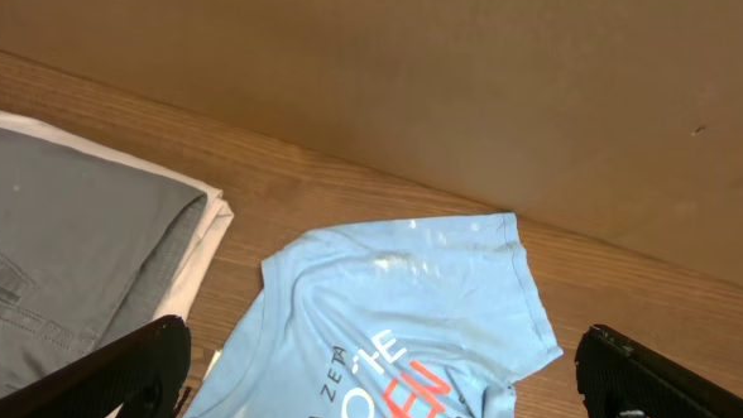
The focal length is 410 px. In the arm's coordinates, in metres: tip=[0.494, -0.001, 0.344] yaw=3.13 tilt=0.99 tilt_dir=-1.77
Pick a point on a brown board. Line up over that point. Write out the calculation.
Brown board: at (566, 91)
Where the gripper would land: (282, 397)
Error right in the image ≈ 0.189 m
Error up in the image ≈ 0.228 m
Image right, in the arm's axes = (cos(yaw), sin(yaw)) = (cos(3.13), sin(3.13)) = (-1.000, 0.012)
Image up, in the arm's axes = (-sin(yaw), cos(yaw)) = (-0.012, -1.000)
Move = error right × image right + error up × image up = 0.189 × (-1.000, 0.012) + 0.228 × (-0.012, -1.000) = (-0.192, -0.226) m
Goal = tip + move = (0.494, -0.001) + (-0.192, -0.226) = (0.302, -0.227) m
Length of the move = √((-0.192)² + (-0.226)²) = 0.297 m
Lined up to begin with (within 0.02 m)? 0.297 ≥ 0.02, so no
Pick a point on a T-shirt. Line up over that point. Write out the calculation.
T-shirt: at (392, 330)
Where the gripper would land: (282, 397)
Error right in the image ≈ 0.107 m
Error up in the image ≈ 0.068 m
Image right, in the arm's axes = (cos(yaw), sin(yaw)) = (cos(3.13), sin(3.13)) = (-1.000, 0.012)
Image up, in the arm's axes = (-sin(yaw), cos(yaw)) = (-0.012, -1.000)
Move = error right × image right + error up × image up = 0.107 × (-1.000, 0.012) + 0.068 × (-0.012, -1.000) = (-0.108, -0.067) m
Goal = tip + move = (0.494, -0.001) + (-0.108, -0.067) = (0.386, -0.068) m
Length of the move = √((-0.108)² + (-0.067)²) = 0.127 m
Lined up to begin with (within 0.02 m)? 0.127 ≥ 0.02, so no
